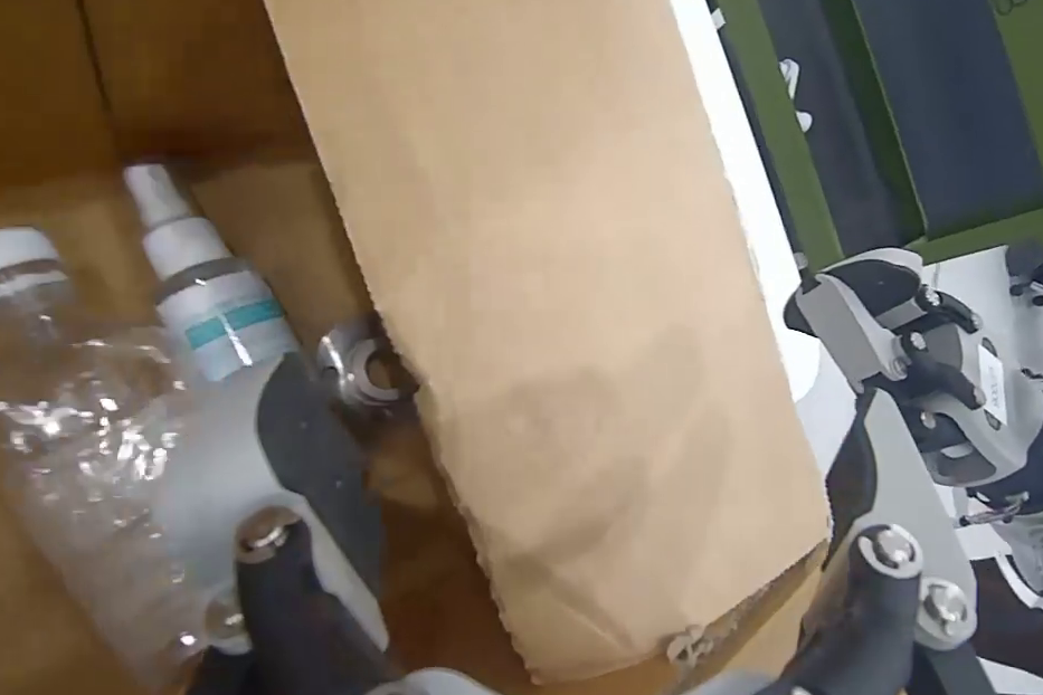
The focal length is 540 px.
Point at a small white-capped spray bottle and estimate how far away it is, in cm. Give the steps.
Position in the image: (204, 296)
Opposite edges: (159, 301), (227, 247)
Span in pixels = √((227 - 159)² + (301 - 247)²) = 87 px
Real span ≈ 3.0 cm
Distance = focal length × real span / span in pixels = 540 × 3.0 / 87 = 18.6 cm
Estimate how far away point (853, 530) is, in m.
0.087
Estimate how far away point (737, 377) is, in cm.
16.4
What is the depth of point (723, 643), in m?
0.152
